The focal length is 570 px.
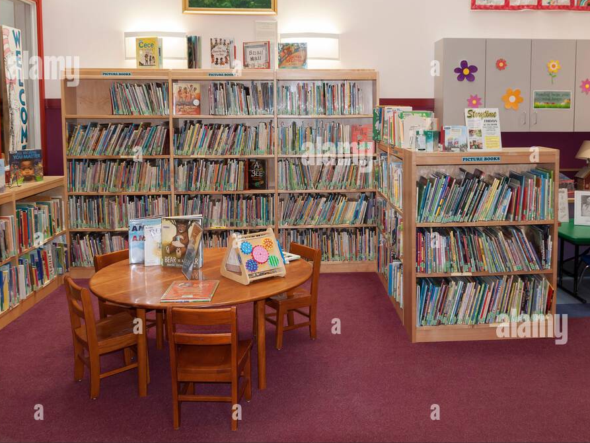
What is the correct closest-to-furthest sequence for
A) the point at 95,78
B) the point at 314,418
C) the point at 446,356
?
the point at 314,418 → the point at 446,356 → the point at 95,78

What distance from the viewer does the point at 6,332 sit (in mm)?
4806

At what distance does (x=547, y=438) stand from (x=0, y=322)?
4179 mm

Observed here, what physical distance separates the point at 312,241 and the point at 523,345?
2612 mm

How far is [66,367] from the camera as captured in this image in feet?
13.6

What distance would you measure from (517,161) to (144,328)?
112 inches

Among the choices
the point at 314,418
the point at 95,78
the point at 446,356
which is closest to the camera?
the point at 314,418

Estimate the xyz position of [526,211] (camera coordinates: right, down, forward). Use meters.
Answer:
(1.74, -0.08, 4.15)

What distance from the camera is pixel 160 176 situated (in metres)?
6.08

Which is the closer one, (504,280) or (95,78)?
(504,280)

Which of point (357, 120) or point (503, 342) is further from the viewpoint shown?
point (357, 120)

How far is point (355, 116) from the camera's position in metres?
6.05

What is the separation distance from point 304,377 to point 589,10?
541 centimetres

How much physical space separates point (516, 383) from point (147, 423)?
2284mm

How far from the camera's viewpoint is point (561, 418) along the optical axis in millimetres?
3205

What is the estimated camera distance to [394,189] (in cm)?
488

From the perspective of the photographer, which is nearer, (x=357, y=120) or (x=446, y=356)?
(x=446, y=356)

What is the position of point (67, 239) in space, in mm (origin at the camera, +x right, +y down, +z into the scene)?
(-2365, 179, 6147)

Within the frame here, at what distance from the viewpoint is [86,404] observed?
11.8 ft

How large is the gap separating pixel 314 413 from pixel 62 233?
3.74 m

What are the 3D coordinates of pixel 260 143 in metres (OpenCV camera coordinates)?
(-0.36, -0.83, 6.05)

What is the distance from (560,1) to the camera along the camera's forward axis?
6.23 meters

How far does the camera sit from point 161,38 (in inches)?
236
